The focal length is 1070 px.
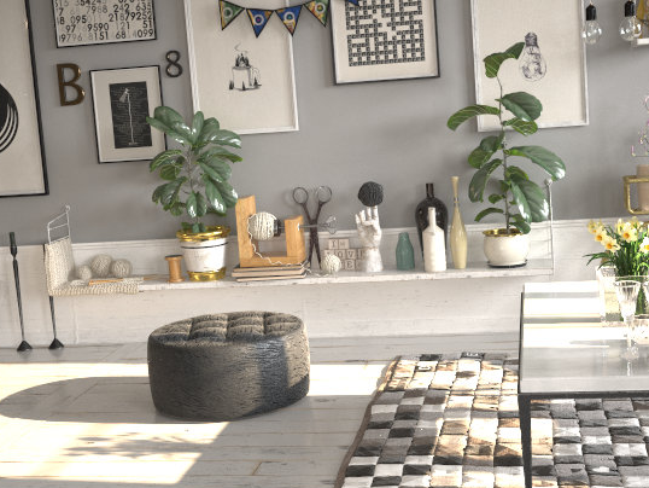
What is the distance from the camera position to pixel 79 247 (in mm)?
6210

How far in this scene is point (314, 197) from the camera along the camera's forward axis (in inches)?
233

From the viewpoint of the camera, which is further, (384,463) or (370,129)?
(370,129)

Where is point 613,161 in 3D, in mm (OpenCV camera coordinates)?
(1519, -435, 5582)

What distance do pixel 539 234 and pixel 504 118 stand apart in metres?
0.65

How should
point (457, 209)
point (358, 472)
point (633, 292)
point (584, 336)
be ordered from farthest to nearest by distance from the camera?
point (457, 209) → point (358, 472) → point (584, 336) → point (633, 292)

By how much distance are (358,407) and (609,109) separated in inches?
84.3

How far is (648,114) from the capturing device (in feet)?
18.1

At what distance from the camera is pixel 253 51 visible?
583 cm

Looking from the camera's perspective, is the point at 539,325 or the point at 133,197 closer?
the point at 539,325

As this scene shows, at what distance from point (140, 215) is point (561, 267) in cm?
238

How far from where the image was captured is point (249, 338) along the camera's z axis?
4.59 metres

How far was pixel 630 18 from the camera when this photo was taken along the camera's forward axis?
357 cm

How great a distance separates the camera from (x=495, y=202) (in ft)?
18.6

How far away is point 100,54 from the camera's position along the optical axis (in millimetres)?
6019

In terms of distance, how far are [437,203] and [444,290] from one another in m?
0.52

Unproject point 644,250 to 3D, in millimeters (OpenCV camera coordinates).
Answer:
(1073, 22, 3563)

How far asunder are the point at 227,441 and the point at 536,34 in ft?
8.83

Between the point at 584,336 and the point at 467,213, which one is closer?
the point at 584,336

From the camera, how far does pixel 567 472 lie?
144 inches

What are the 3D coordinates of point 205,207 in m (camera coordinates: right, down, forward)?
(-0.63, -0.20, 5.64)

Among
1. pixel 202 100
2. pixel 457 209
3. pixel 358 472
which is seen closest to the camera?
pixel 358 472

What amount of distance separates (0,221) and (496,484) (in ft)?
12.4
